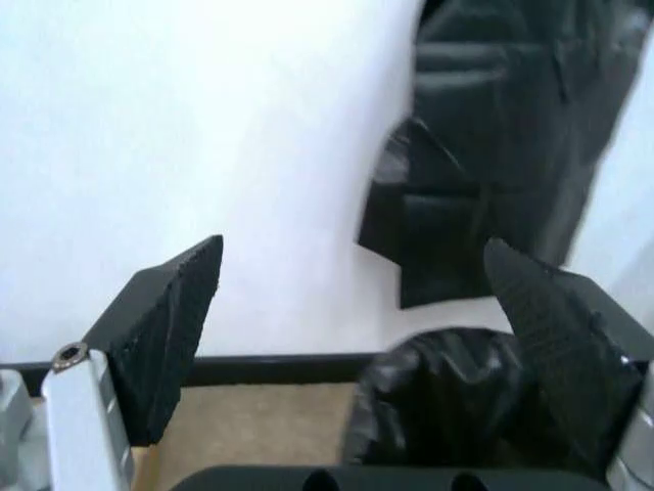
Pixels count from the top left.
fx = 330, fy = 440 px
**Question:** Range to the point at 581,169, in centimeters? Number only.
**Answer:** 41.6

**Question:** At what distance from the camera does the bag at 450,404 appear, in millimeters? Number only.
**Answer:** 280

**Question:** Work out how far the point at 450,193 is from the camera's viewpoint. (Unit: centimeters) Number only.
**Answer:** 37.6

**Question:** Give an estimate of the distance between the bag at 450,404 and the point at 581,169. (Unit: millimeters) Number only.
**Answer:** 310

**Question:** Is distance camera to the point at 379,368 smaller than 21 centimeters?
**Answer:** no

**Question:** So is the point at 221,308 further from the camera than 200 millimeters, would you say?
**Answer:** yes

